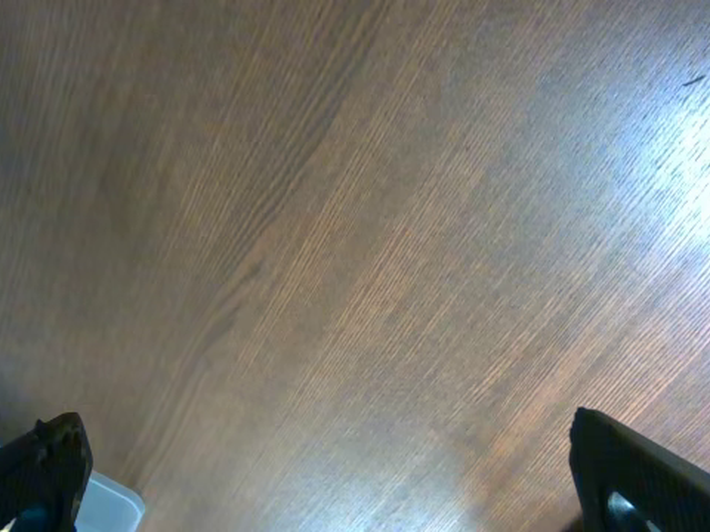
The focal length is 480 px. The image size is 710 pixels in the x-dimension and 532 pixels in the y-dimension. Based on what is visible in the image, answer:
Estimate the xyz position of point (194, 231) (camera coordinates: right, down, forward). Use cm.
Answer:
(-11.7, -2.5, 34.0)

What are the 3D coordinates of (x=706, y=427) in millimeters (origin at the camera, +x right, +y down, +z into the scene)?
(243, 113, 350)

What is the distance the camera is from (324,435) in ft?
1.26

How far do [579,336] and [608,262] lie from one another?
0.179ft

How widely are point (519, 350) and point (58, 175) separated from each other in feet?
1.17

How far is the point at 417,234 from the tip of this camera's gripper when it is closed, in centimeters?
24.3

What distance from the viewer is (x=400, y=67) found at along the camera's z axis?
0.964 ft

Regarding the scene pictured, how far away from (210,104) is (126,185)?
0.290ft

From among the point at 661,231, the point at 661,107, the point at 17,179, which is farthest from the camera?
the point at 17,179

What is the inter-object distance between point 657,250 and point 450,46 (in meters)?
0.18

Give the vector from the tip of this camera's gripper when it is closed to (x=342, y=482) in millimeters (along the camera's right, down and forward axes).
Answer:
(-3, 146, 304)

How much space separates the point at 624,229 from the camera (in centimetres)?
31.3

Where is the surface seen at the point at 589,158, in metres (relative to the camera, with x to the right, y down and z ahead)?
(0.142, -0.065, 0.301)

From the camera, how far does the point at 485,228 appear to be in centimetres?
32.1

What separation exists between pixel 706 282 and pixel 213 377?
0.35 m

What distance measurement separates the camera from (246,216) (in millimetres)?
333

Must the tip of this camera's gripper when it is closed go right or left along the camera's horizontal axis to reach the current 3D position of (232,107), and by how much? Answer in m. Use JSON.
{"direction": "left", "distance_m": 0.073}

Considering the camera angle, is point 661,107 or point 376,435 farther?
point 376,435

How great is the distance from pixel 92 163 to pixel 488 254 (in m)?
0.29

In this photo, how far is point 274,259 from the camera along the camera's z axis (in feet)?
1.12

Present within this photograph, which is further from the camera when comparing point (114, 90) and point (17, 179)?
point (17, 179)

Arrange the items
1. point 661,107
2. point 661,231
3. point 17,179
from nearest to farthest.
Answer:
point 661,107
point 661,231
point 17,179

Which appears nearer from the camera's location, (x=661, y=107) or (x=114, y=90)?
(x=661, y=107)

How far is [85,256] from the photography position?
35.6 centimetres

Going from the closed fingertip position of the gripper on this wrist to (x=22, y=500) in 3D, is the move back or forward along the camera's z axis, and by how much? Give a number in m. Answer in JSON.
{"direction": "back", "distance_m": 0.021}

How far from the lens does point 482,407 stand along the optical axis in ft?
1.19

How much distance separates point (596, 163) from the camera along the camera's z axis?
0.30 m
